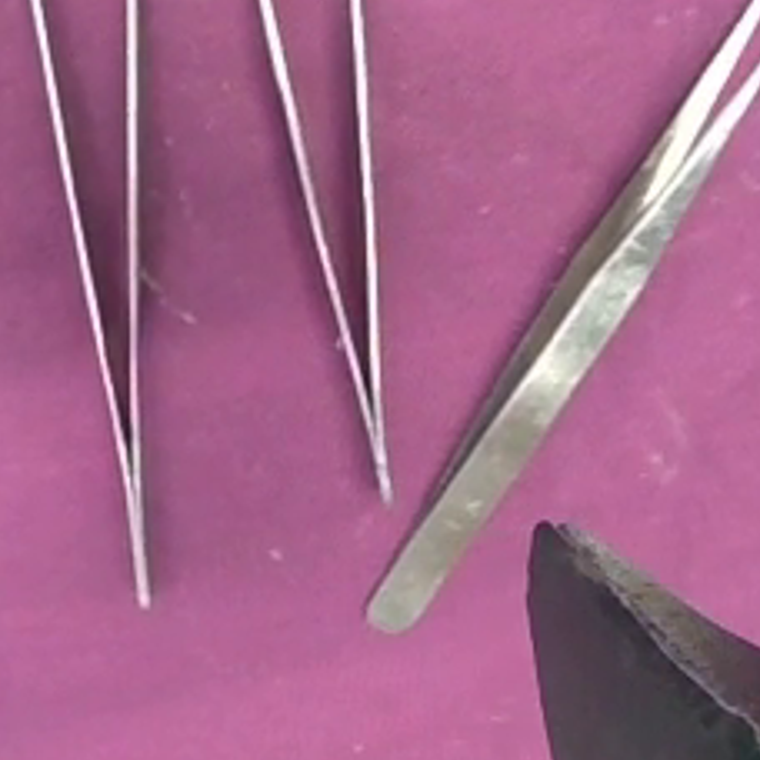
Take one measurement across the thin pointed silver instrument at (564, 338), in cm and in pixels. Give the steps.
Actual span ≈ 11.1 cm
Edges: (373, 625), (723, 101)
Span in pixels = √((723 - 373)² + (625 - 101)²) = 630 px
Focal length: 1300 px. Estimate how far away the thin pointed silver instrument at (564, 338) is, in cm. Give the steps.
Distance = focal length × actual span / span in pixels = 1300 × 11.1 / 630 = 22.9 cm
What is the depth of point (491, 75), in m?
0.201
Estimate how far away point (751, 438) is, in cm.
23.3
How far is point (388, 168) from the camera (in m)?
0.206
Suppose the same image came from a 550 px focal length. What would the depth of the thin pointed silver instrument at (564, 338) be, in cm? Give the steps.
Distance = focal length × actual span / span in pixels = 550 × 11.1 / 630 = 9.7 cm
